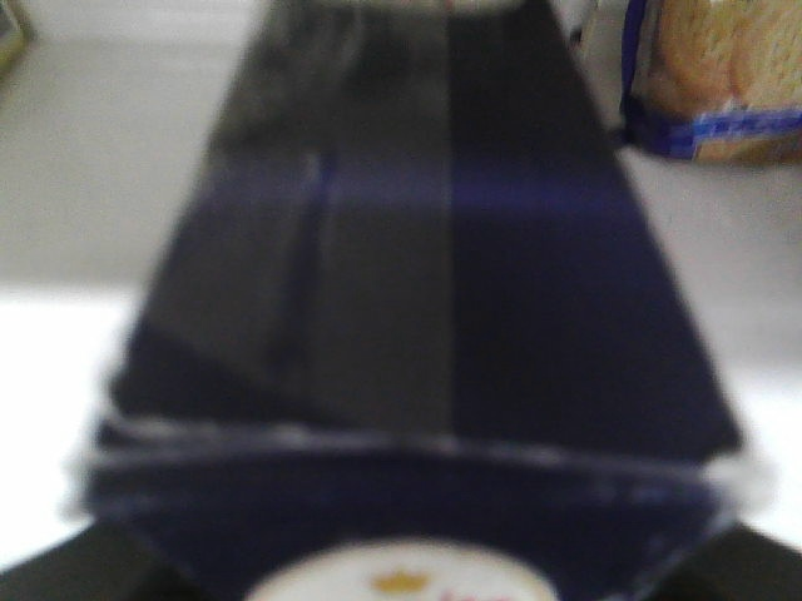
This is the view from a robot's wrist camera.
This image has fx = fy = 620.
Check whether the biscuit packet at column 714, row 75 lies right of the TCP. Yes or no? yes
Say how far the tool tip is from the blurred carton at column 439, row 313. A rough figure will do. 6 centimetres
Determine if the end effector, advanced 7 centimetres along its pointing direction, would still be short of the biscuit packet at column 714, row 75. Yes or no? yes
